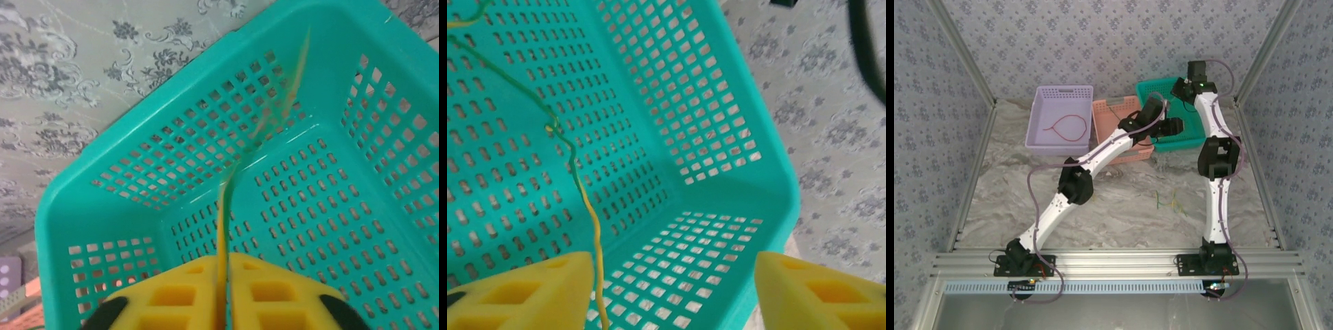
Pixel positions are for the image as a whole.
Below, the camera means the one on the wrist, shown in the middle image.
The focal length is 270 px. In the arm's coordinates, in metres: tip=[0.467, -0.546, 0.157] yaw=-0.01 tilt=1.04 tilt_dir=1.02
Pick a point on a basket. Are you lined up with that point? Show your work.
Basket: pixel (736, 206)
Where the gripper would land, going straight down: (555, 270)
Offset right in the image ≈ 0.117 m
Offset up in the image ≈ 0.050 m
Image right, in the arm's axes = (cos(yaw), sin(yaw)) = (cos(-0.01), sin(-0.01)) = (1.000, -0.010)
Image up, in the arm's axes = (-sin(yaw), cos(yaw)) = (0.010, 1.000)
Move = offset right · image right + offset up · image up = 0.117 · (1.000, -0.010) + 0.050 · (0.010, 1.000) = (0.118, 0.049) m
New position = tip + move = (0.467, -0.546) + (0.118, 0.049) = (0.585, -0.497) m
Distance to move = √(0.118² + 0.049²) = 0.128 m
Lined up (within 0.02 m)? 0.128 ≥ 0.02, so no
